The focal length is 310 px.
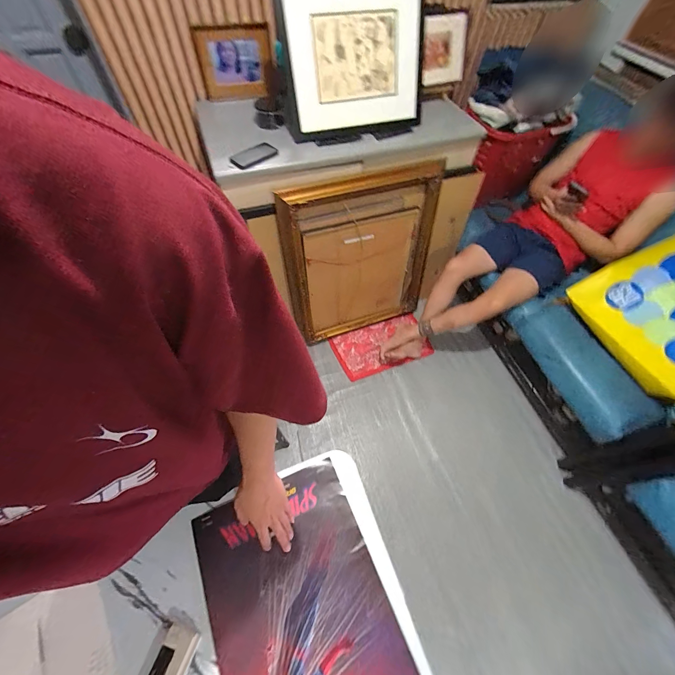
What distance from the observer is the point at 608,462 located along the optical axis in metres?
1.228

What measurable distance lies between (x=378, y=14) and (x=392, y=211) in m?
0.569

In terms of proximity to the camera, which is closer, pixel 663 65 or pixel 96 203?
pixel 96 203

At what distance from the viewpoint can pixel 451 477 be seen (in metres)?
1.336

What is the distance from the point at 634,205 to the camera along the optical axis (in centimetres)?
123.8

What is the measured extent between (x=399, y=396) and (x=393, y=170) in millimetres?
967

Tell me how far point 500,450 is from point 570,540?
0.387 metres

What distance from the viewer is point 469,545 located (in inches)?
49.37

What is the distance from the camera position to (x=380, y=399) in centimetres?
147.1

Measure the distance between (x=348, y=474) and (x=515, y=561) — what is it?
105.0 cm

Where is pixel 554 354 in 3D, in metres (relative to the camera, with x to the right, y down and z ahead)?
(0.859, 0.066, 1.225)

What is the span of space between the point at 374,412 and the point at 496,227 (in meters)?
1.041

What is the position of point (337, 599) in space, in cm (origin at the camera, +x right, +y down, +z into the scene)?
(0.0, 48.1, 56.6)

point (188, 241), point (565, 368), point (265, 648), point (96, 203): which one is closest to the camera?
point (96, 203)

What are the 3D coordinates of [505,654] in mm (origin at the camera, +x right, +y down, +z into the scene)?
(581, 1095, 1066)

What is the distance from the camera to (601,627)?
108.8cm

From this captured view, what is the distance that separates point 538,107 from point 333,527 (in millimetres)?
1771

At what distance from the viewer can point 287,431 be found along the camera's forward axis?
4.296 feet

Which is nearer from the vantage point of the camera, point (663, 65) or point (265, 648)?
point (265, 648)

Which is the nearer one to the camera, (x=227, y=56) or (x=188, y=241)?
(x=188, y=241)

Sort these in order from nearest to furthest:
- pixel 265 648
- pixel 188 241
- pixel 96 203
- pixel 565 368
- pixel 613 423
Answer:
pixel 96 203 → pixel 188 241 → pixel 265 648 → pixel 613 423 → pixel 565 368

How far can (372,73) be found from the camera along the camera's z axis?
3.447 ft

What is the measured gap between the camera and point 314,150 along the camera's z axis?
1099 millimetres
